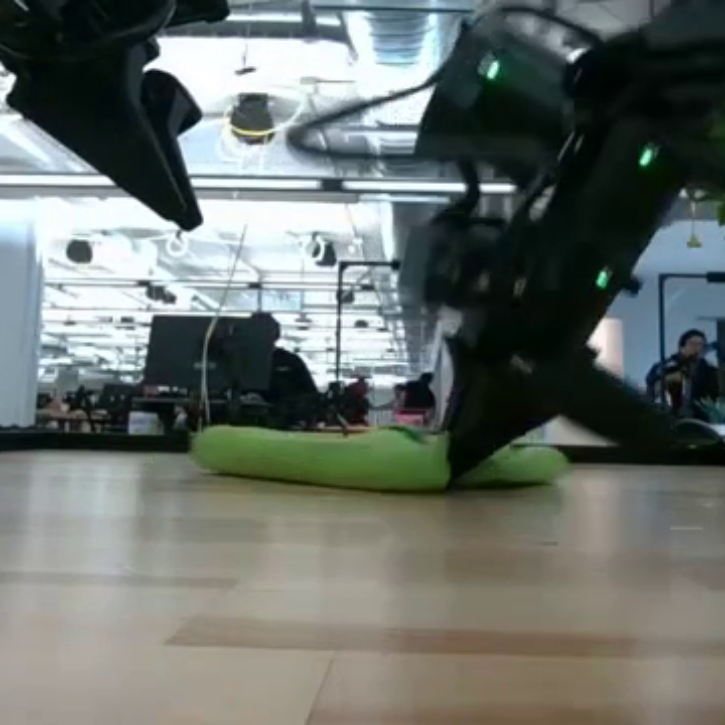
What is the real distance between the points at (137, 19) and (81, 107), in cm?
7.2
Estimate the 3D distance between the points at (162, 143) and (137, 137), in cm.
4.8
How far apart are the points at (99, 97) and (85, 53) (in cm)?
2.4
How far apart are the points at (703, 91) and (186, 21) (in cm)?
26.5
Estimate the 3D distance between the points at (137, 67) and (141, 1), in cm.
4.8
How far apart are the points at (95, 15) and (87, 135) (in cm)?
5.0
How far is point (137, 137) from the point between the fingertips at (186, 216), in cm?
4.3
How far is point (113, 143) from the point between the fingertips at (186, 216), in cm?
4.6
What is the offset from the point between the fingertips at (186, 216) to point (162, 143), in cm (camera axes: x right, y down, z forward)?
-1.8, -4.2, 1.6
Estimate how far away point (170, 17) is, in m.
0.339
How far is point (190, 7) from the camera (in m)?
0.334
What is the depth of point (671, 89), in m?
0.317
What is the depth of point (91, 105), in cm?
29.6
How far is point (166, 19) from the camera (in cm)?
34.0
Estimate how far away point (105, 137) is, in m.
0.296
